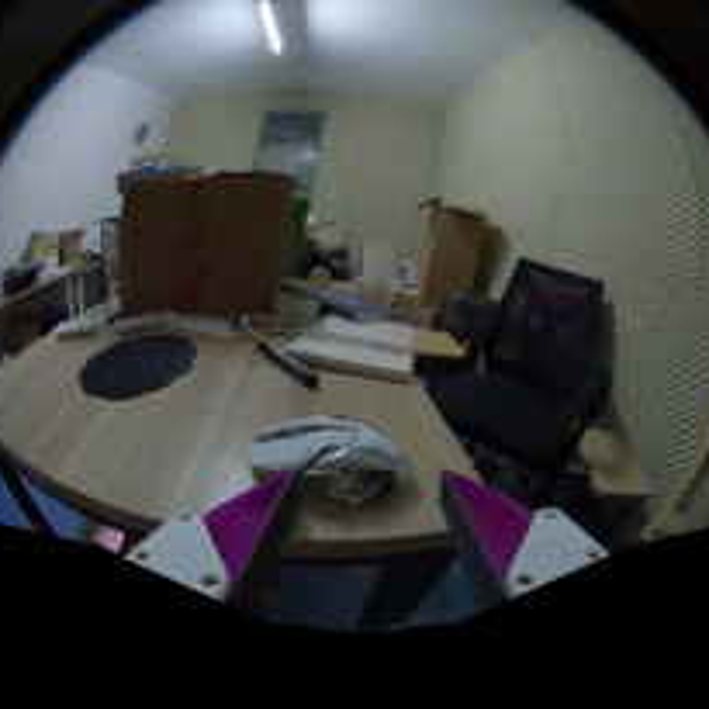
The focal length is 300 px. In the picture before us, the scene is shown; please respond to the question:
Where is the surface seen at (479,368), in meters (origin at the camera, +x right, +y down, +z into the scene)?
(0.545, 0.059, 1.250)

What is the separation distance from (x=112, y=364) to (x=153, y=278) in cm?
30.1

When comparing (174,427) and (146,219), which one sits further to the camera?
(146,219)

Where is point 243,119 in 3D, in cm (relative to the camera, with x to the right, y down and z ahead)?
(-153.7, -320.5, 293.1)

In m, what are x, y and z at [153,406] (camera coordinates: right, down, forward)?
(-0.222, 0.056, 0.277)

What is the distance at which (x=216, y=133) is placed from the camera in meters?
2.952

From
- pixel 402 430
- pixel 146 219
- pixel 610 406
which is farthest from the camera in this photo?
pixel 610 406

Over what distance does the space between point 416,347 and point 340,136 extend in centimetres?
329.9

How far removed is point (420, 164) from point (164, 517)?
4.214m

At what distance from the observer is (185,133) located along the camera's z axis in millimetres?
2861

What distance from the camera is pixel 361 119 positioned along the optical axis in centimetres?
307.1

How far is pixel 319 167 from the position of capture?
3296 millimetres

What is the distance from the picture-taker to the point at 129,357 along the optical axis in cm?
37.2

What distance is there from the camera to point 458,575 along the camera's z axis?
808 millimetres

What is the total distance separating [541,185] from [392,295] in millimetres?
1645

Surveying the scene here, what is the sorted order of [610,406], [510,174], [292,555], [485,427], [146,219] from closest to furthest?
[292,555] < [146,219] < [485,427] < [610,406] < [510,174]

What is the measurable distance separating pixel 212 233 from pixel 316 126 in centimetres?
372.5

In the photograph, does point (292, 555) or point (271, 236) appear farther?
point (271, 236)

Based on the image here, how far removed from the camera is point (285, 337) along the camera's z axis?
0.509 metres

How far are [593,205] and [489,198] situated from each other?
4.082ft

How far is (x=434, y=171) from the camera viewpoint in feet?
11.011

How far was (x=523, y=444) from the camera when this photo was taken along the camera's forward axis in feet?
2.421

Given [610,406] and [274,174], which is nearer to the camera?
[274,174]
